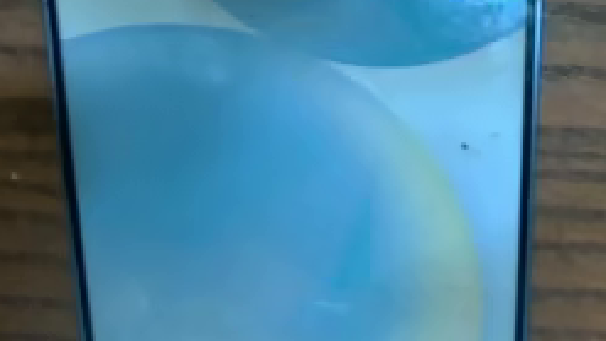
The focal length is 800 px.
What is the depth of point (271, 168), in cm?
12.8
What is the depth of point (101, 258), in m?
0.13
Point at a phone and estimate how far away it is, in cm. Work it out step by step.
Pixel: (298, 55)
Edge pixels: (74, 261), (526, 261)
Size in pixels = 526 - 74 = 452 px
Real size ≈ 7.5 cm
Distance from the camera = focal length × real size / size in pixels = 800 × 7.5 / 452 = 13.3 cm
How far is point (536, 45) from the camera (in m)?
0.14
